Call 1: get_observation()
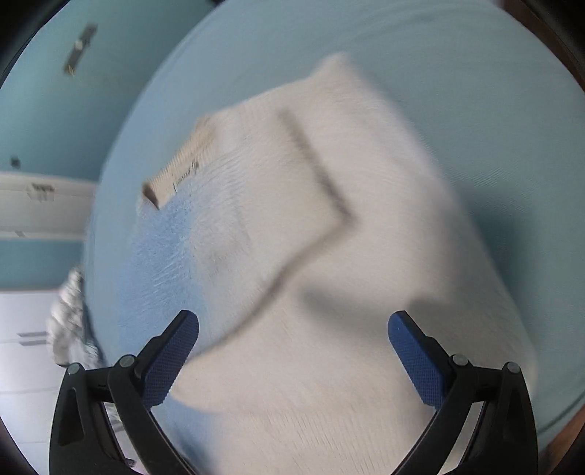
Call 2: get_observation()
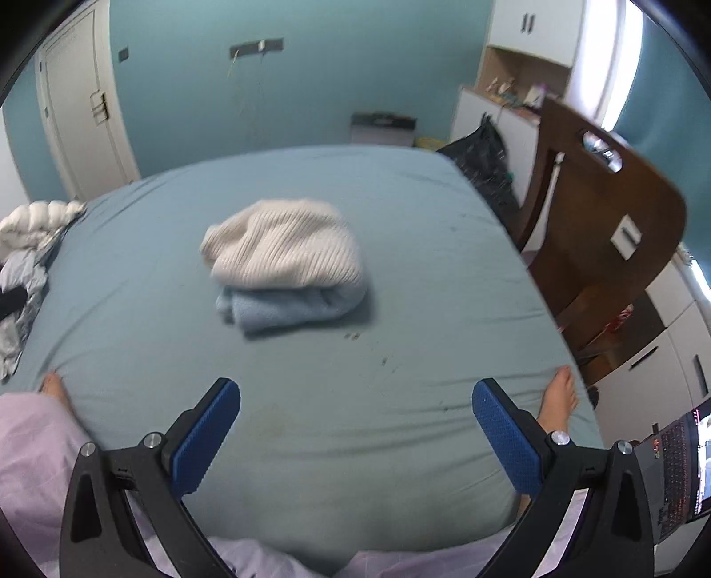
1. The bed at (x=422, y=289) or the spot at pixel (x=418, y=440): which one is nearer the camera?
spot at pixel (x=418, y=440)
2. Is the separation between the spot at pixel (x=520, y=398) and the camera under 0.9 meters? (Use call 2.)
yes
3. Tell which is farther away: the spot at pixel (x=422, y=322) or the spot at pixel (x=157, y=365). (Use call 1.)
spot at pixel (x=422, y=322)
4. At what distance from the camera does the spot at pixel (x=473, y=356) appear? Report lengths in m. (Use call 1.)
0.085
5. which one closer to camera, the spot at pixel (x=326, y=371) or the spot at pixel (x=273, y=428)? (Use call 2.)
spot at pixel (x=273, y=428)
